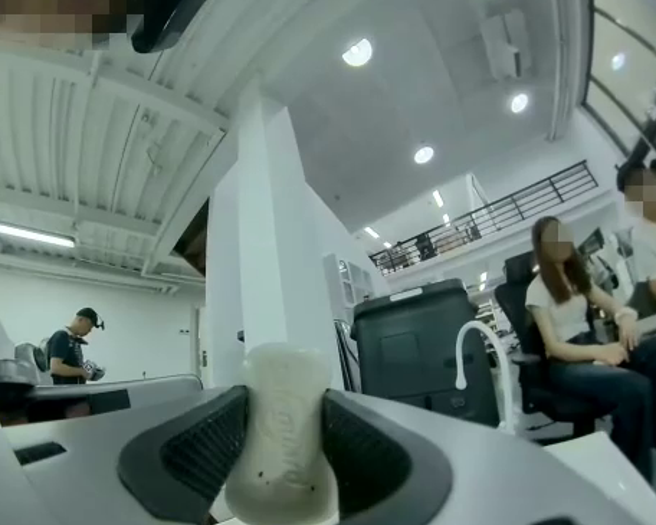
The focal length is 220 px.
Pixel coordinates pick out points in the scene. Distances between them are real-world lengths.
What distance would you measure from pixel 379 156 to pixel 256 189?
513.3cm

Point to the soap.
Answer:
(284, 436)

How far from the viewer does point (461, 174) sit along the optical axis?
5709 millimetres

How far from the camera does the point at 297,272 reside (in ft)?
2.194

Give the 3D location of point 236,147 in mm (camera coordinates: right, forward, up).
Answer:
(-637, 1430, 869)

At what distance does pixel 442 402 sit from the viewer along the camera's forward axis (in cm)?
70.6

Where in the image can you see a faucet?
[505,377]

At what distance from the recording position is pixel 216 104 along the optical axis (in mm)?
1291

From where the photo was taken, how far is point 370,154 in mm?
5079

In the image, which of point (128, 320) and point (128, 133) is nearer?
point (128, 133)

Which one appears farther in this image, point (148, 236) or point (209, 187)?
point (148, 236)

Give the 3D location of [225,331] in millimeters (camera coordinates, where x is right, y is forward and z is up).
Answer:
(-652, 1240, -442)

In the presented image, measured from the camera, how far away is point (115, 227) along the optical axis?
5.681 feet

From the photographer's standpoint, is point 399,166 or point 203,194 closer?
point 203,194

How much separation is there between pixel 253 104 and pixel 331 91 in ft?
11.603

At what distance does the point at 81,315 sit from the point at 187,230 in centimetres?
147.9

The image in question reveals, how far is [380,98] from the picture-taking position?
387.5 centimetres

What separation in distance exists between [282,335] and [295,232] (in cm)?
36.2

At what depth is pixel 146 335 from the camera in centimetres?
270.1
